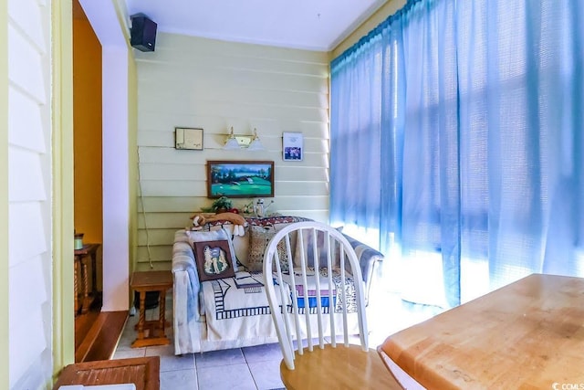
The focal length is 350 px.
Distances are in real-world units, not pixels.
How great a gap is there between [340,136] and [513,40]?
206cm

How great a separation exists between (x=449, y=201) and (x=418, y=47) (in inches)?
45.7

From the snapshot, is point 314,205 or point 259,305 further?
point 314,205

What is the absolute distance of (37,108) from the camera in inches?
40.0

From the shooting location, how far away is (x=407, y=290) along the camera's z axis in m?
2.59

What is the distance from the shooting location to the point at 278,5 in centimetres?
312

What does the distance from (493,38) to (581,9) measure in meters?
0.45

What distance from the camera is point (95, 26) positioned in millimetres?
2592

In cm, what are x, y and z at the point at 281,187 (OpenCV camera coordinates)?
(-12, -8, 400)

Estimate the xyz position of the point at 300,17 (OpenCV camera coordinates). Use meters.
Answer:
(0.08, -1.69, 3.36)

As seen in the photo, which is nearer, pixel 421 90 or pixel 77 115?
pixel 421 90

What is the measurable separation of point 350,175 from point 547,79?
205cm

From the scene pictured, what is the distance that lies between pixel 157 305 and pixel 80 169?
4.73ft

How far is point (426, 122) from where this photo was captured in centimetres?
243

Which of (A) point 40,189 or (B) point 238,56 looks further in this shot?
(B) point 238,56

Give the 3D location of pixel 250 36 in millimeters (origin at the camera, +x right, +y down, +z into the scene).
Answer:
(-441, -1687, 3740)

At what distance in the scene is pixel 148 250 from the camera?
3590 mm

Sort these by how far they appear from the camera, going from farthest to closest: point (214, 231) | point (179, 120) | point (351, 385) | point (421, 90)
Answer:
point (179, 120) > point (214, 231) > point (421, 90) > point (351, 385)

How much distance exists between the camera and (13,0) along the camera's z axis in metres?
0.84

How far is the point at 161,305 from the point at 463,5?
2.89 meters

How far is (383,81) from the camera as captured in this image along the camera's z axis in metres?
2.93

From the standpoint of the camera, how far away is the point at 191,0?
302 cm

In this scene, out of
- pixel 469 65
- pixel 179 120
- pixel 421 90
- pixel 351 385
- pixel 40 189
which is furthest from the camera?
pixel 179 120
